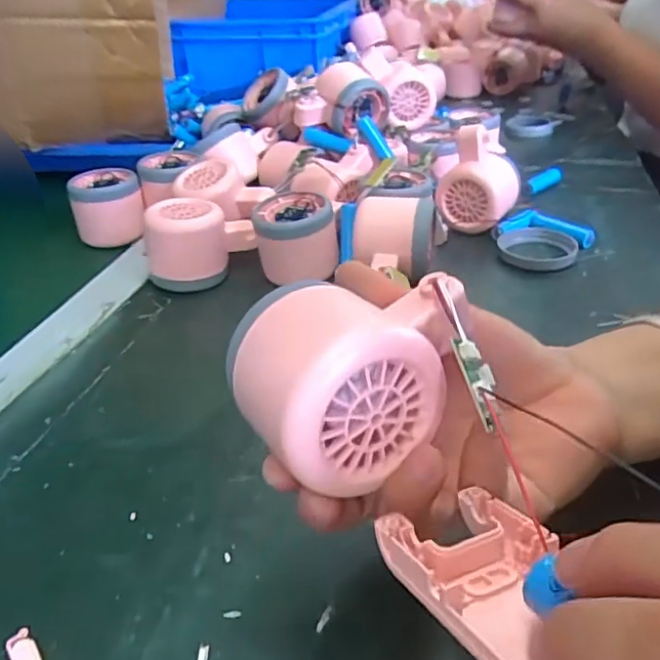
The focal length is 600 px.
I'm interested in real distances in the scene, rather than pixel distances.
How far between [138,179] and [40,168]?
0.191 m

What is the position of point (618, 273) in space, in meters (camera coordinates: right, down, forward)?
(0.214, -0.042, 0.443)

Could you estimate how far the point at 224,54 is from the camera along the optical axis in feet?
2.851

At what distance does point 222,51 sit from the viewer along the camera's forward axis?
86.9 centimetres

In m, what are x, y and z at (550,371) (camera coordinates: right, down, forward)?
(0.084, 0.016, 0.229)

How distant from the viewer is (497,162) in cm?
50.1

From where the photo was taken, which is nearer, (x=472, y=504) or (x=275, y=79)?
(x=472, y=504)

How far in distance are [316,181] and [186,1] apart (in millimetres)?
690

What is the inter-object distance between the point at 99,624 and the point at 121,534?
42mm

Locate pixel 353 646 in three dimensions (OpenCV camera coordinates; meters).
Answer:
(0.008, 0.115, 0.217)

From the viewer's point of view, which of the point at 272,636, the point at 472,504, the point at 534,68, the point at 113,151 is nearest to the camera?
the point at 472,504

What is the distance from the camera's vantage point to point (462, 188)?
488mm

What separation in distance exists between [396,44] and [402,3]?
0.545ft

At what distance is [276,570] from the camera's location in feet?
0.800

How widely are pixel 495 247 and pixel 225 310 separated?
0.735 ft

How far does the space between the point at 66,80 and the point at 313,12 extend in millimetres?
786

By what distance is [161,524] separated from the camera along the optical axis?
0.866 feet

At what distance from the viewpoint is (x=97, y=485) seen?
284 mm

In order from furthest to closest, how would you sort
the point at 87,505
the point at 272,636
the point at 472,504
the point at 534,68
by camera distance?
the point at 534,68 > the point at 87,505 > the point at 272,636 > the point at 472,504

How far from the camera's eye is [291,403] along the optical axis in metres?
0.167

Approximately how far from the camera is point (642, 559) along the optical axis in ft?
0.361

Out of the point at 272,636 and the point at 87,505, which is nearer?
the point at 272,636
